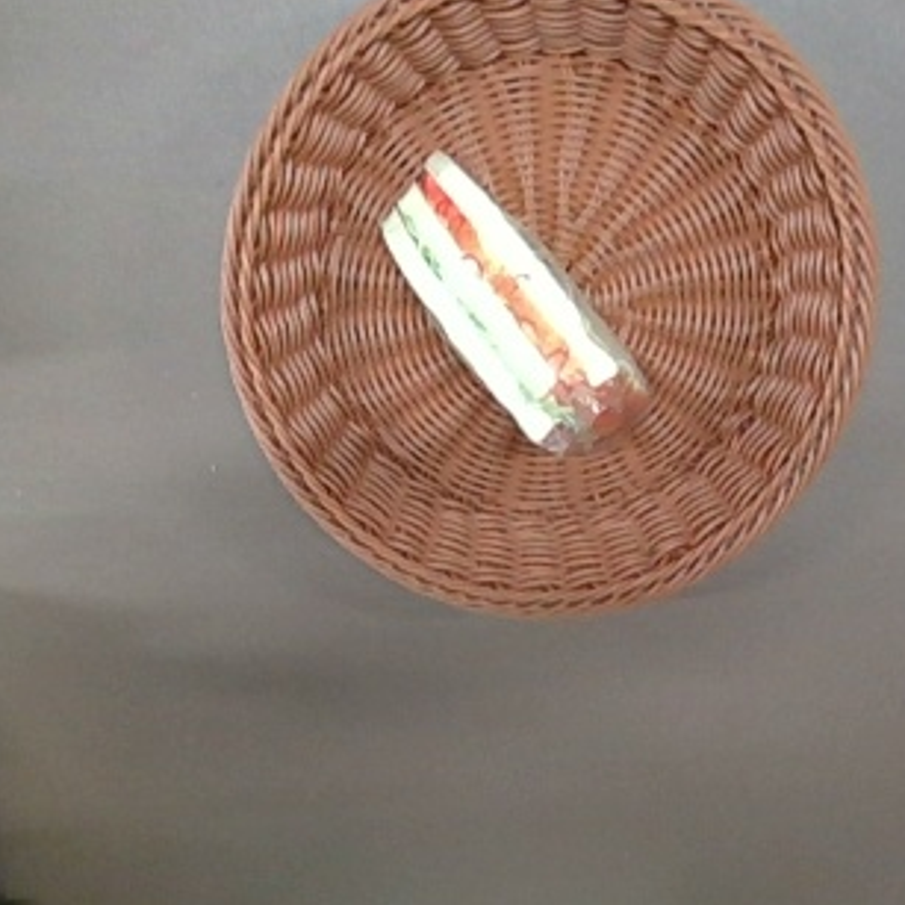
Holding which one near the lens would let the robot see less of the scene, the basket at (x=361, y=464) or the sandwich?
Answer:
The basket
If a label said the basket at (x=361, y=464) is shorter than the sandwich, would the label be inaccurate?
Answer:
Yes
